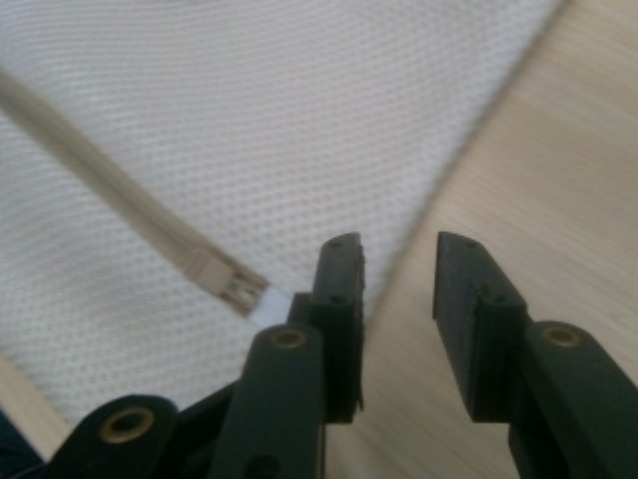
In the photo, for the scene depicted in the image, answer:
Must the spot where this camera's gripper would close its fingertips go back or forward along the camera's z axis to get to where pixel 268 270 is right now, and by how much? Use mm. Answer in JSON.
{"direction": "forward", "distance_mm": 36}

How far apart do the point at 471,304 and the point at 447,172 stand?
76 mm

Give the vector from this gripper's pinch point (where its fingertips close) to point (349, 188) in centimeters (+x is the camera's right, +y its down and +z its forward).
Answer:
(-0.8, -2.4, 3.7)

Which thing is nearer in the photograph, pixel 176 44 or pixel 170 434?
pixel 170 434

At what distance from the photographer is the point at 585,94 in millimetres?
136

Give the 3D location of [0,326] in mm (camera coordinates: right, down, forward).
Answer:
(-117, 32, 171)

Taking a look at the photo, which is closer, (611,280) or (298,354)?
(298,354)

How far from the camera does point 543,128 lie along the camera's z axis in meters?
0.14

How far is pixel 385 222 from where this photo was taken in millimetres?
141

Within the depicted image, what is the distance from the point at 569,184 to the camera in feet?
0.43

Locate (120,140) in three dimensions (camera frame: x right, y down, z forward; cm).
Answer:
(-7.8, -3.9, 17.9)

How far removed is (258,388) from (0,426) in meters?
0.26

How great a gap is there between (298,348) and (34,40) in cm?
21.5

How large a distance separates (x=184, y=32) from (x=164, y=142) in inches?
1.99

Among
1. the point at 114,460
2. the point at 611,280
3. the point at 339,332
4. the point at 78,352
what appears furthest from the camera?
the point at 78,352

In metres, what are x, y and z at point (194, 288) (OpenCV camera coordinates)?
(-0.042, 0.017, 0.154)

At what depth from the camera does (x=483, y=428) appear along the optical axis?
0.12 meters

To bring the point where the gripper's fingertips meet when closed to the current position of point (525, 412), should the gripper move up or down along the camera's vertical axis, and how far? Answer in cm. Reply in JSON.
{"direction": "down", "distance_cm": 2.1}

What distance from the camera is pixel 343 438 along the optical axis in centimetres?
13.2

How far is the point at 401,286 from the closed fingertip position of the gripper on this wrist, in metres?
0.03

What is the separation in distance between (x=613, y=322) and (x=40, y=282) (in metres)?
0.20

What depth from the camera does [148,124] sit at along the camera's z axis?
0.18 metres

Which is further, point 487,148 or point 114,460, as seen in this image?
point 487,148

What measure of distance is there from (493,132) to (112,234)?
0.461 feet

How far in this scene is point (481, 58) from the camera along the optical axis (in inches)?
5.78

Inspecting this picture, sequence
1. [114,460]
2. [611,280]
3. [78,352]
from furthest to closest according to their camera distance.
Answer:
[78,352]
[611,280]
[114,460]

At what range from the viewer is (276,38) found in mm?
172
